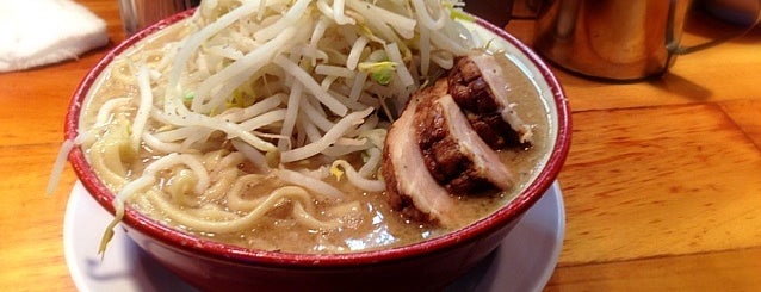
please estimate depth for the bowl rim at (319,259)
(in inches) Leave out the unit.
18.5
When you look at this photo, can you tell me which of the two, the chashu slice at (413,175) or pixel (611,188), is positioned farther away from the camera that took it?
pixel (611,188)
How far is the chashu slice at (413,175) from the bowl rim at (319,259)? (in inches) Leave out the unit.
2.5
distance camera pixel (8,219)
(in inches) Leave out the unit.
24.4
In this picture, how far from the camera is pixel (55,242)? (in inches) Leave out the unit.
23.8
